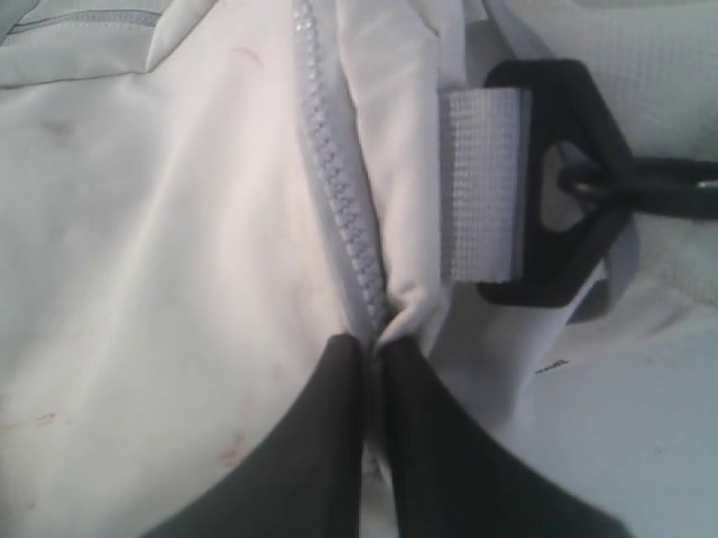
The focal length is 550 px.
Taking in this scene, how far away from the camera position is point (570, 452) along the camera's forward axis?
0.748ft

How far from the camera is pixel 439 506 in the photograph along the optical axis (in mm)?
62

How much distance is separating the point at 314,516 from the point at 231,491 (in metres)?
0.012

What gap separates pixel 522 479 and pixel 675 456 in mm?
185

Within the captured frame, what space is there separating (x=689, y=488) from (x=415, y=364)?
0.173 metres

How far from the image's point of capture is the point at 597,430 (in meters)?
0.224

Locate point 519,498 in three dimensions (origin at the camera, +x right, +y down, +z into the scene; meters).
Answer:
(0.018, 0.029, 0.063)

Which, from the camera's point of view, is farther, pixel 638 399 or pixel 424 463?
pixel 638 399

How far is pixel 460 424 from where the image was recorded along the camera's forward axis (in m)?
0.083

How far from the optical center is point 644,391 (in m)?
0.218

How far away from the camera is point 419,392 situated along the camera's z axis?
0.091 metres

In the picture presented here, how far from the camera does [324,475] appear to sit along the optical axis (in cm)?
7.0

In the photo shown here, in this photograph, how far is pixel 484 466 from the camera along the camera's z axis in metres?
0.071

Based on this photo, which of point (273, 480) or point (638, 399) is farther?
point (638, 399)

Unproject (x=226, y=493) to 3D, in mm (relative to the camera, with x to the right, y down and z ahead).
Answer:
(-16, 30, 66)

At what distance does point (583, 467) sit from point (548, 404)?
0.091 feet

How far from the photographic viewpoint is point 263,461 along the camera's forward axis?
0.241ft

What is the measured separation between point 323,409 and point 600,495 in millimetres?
185

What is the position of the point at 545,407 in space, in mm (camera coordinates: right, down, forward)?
(78, 68, 232)

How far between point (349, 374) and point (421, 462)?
0.087 ft
